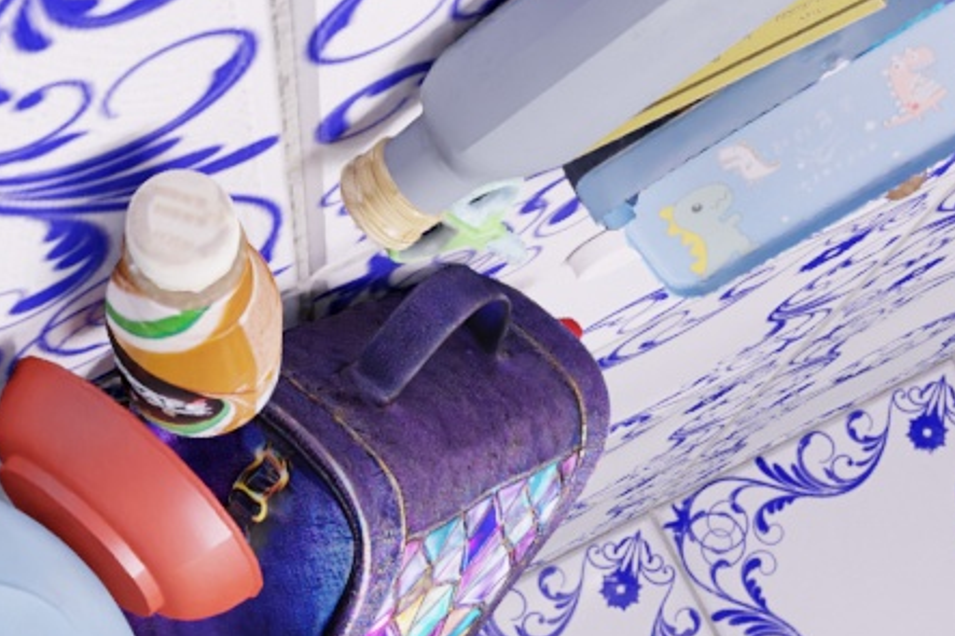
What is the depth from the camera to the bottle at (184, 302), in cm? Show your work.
Edge pixels: (150, 177), (232, 431)
Physical size parallel to the image plane ~ 8.7 cm
Size in the image = sqrt((232 - 150)**2 + (431 - 177)**2) = 267 px
Focal length ~ 1980 px
Distance = focal length * physical size / size in the image = 1980 * 8.7 / 267 = 64.5 cm
